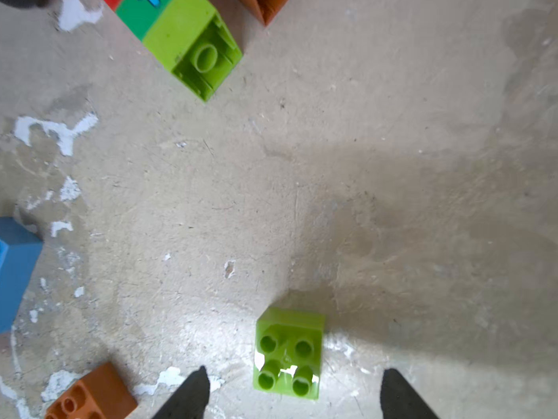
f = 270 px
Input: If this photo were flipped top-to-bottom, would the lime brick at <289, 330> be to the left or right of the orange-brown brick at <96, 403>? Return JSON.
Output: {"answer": "right"}
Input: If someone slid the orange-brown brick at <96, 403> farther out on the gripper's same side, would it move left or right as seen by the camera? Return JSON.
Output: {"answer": "left"}
